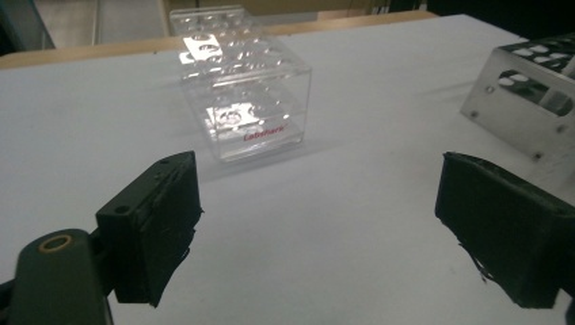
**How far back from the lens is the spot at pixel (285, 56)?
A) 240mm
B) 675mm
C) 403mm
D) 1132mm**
A) 240mm

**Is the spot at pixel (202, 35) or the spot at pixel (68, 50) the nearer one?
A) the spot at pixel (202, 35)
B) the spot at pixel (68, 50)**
A) the spot at pixel (202, 35)

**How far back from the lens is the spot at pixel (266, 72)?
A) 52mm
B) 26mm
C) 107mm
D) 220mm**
D) 220mm

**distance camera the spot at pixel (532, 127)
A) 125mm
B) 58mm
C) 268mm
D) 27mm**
C) 268mm

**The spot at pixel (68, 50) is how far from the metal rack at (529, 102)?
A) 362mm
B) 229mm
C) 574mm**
C) 574mm

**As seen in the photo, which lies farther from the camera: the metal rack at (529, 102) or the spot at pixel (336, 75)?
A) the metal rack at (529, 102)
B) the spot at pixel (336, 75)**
B) the spot at pixel (336, 75)

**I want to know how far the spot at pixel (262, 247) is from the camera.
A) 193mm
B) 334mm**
A) 193mm

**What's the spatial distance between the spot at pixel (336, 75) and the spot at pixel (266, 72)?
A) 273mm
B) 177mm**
B) 177mm

